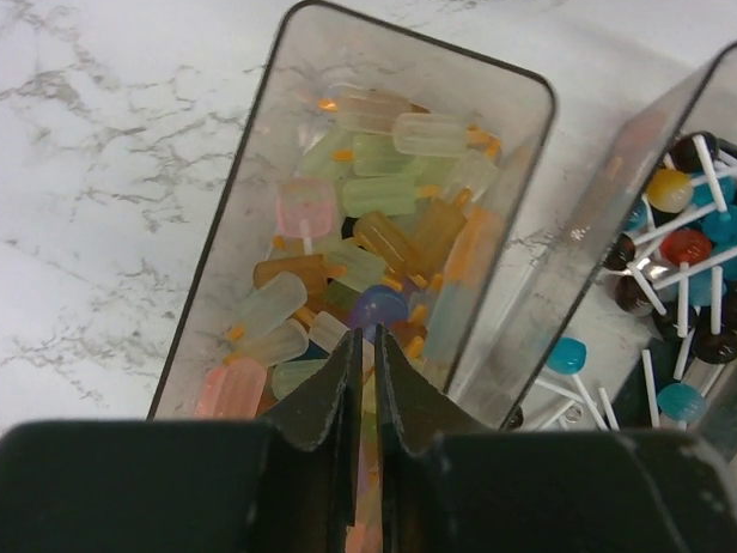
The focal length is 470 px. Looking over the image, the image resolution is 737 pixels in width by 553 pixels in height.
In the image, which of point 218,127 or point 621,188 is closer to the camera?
point 621,188

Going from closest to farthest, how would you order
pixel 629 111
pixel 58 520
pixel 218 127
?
pixel 58 520, pixel 629 111, pixel 218 127

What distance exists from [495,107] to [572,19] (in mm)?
43

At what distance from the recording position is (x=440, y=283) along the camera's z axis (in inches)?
7.32

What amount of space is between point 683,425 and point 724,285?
0.171 feet

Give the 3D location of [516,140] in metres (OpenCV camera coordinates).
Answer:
(0.058, -0.053, 0.183)

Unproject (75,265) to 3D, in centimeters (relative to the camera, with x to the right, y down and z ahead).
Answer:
(-13.0, -0.5, 20.8)

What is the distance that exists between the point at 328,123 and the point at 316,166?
0.78 inches

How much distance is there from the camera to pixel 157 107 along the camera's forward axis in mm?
200

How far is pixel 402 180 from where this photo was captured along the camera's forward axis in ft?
0.599

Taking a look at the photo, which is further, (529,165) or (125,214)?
(125,214)

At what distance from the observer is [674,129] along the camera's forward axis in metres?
0.123

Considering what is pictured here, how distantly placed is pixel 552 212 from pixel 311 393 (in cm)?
13.0

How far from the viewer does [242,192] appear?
199 millimetres

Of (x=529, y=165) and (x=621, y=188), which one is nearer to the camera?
(x=621, y=188)

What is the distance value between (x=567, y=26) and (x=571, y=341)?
0.394ft

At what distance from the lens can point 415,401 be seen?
0.291ft

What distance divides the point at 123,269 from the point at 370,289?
11.0cm

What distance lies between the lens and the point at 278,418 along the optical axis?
82mm

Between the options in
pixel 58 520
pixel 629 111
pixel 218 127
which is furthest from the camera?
pixel 218 127

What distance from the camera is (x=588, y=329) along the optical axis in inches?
7.06

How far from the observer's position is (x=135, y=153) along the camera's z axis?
202mm

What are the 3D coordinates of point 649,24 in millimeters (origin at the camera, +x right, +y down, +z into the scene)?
(106, -95, 175)
